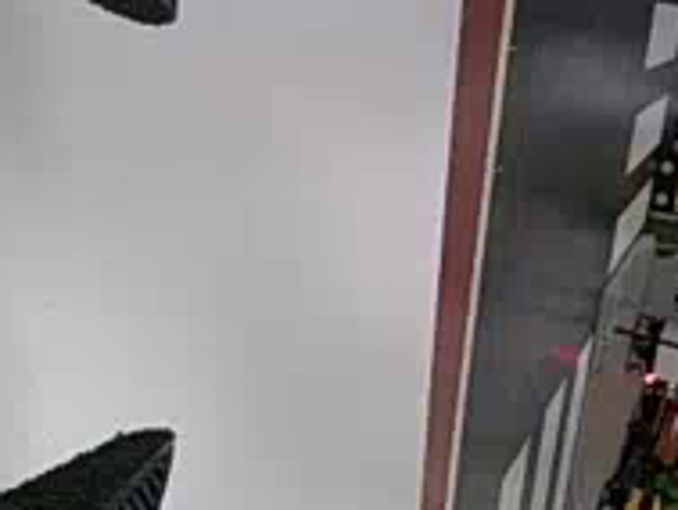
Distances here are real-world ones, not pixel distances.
Query: How much is the distance from pixel (608, 396) to pixel (353, 91)? Tell me briefly.
Result: I'd say 7.36m.
Query: Find the distance between pixel (475, 271) and pixel (565, 195). Tell me briefly.
Result: Estimated: 1.35m.
Query: Can you tell if pixel (651, 192) is closer to the camera than pixel (234, 253)?
Result: No
Query: Looking at this photo, what's the depth of pixel (565, 195)? Tell me briefly.
Result: Estimated at 4.44m.
Query: From pixel (234, 253), how far is pixel (493, 263)? Tell me briefly.
Result: Around 3.27m, point to point.
Query: Is the gap between the camera and pixel (475, 271) smaller than 1.8m?
Result: No
Query: depth from camera for pixel (493, 263)
Tell me briefly.
Result: The camera is 3.55m from pixel (493, 263).
Query: How far does pixel (353, 91) lie from the point of view of this shot? Tell me briefly.
Result: It's about 0.43m away.
